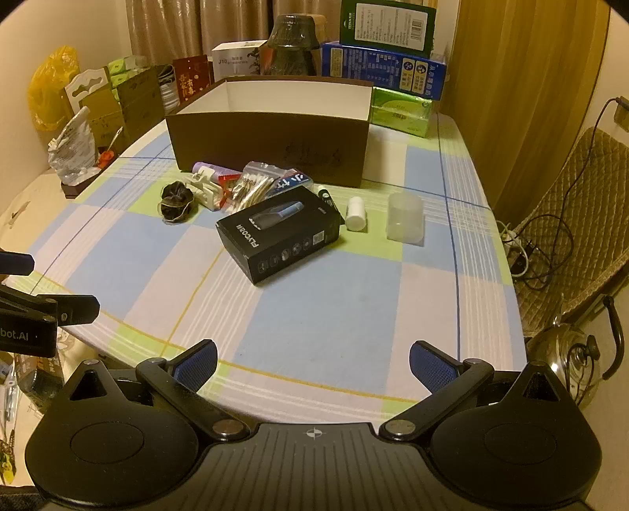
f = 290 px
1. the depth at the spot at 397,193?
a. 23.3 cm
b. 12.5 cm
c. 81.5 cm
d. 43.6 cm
d
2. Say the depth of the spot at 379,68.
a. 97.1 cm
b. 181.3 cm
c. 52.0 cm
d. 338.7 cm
c
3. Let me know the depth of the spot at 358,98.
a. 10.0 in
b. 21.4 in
b
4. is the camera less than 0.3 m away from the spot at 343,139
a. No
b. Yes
a
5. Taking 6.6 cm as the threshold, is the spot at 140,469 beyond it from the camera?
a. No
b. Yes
a
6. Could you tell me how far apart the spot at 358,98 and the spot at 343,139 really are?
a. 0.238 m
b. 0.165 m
a
